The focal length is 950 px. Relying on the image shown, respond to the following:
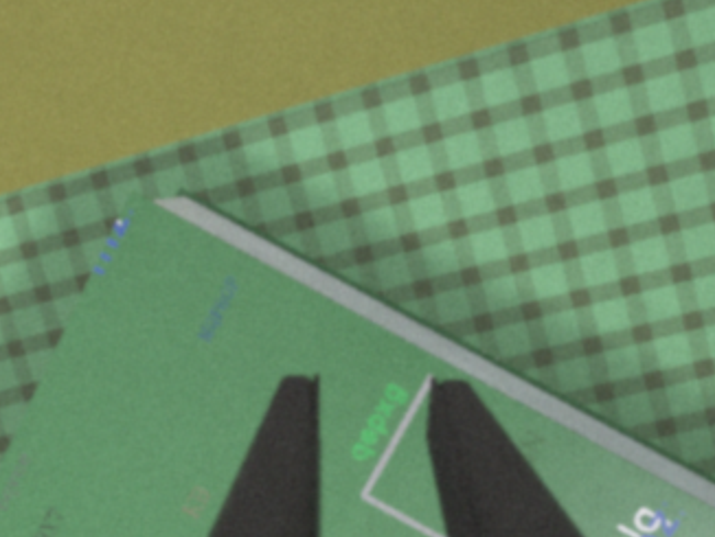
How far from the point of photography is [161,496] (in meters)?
0.197

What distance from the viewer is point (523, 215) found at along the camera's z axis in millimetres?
219

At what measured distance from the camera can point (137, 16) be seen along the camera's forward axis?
0.941m

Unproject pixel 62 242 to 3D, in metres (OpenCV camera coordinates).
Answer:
(-0.072, -0.006, 0.230)

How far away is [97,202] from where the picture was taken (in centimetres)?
22.8

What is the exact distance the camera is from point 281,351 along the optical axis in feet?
0.626

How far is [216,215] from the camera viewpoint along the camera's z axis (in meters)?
0.222

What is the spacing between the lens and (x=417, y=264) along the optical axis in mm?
222

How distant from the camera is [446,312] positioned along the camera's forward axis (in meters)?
0.223

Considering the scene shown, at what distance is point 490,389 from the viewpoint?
0.615 ft
